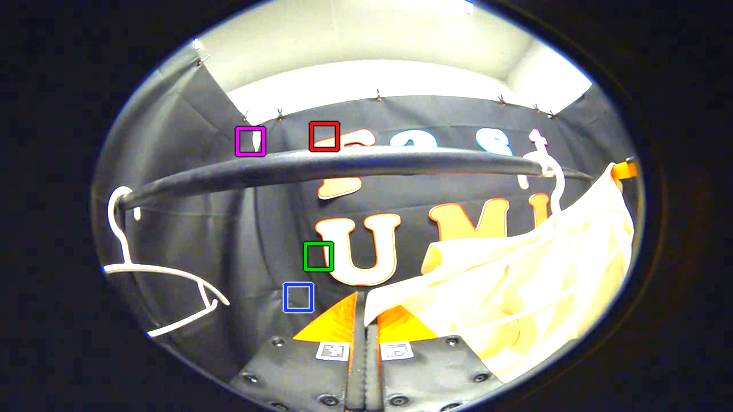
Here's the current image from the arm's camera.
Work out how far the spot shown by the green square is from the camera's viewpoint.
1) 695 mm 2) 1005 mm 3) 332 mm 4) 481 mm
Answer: 1) 695 mm
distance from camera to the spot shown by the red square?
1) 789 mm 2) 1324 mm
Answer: 1) 789 mm
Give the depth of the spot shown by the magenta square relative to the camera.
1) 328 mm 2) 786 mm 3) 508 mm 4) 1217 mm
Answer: 2) 786 mm
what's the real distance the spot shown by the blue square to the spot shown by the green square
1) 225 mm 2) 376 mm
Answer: 1) 225 mm
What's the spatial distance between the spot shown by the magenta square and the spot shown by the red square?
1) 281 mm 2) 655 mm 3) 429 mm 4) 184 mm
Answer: 3) 429 mm
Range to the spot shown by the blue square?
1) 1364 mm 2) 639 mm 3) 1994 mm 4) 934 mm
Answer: 2) 639 mm
